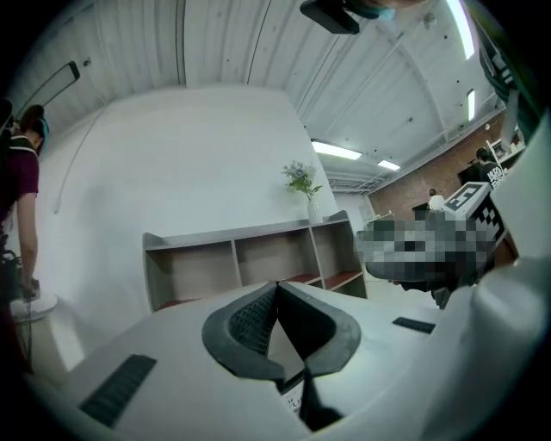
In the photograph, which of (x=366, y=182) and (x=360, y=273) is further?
(x=366, y=182)

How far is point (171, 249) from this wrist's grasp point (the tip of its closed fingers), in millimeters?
478

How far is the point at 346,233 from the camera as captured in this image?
660 mm

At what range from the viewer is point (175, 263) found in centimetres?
45.1

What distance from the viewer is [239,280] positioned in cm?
40.4

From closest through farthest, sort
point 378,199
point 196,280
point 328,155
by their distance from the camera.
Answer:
point 196,280
point 328,155
point 378,199

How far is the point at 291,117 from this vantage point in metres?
0.986

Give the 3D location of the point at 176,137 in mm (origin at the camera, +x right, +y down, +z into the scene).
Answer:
(-615, -509, 608)

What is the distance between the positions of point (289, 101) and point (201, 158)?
1.170 metres

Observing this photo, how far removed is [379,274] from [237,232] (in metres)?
0.539

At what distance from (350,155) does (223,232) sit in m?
2.486

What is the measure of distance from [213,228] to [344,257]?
0.710 meters

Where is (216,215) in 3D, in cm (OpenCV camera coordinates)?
(-27.5, -1.7, 57.6)

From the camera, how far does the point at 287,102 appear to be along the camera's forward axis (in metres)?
1.067

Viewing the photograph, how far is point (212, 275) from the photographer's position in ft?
1.610

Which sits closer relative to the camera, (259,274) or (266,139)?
(259,274)

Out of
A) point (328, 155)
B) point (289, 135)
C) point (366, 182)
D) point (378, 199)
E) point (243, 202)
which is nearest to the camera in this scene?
point (243, 202)

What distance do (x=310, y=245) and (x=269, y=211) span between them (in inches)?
10.45

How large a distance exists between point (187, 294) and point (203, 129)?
0.933m

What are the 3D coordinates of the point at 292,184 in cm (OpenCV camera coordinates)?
(8.7, -17.8, 65.2)

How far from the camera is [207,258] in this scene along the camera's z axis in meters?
0.504

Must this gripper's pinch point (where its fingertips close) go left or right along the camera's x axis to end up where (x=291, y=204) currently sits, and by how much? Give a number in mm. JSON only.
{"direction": "right", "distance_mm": 82}

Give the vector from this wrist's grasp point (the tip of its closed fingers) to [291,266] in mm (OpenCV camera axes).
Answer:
(70, 177, 498)

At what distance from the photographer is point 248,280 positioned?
52.9 centimetres

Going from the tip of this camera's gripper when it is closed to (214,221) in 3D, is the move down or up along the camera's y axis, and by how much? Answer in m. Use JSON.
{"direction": "up", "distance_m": 0.042}

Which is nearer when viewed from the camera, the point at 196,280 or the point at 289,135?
the point at 196,280

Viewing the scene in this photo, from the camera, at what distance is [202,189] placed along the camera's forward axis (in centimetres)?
58.7
